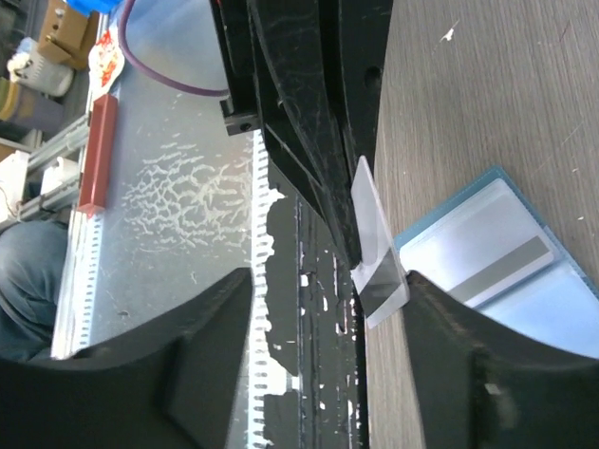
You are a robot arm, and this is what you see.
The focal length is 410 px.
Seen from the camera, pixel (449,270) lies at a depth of 29.1 cm.
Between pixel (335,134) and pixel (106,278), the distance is 57.2 cm.
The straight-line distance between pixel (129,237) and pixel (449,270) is 48.5 cm.
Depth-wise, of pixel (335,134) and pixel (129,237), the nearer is pixel (335,134).
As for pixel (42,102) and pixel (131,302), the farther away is pixel (42,102).
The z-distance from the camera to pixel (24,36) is 349.1 cm.
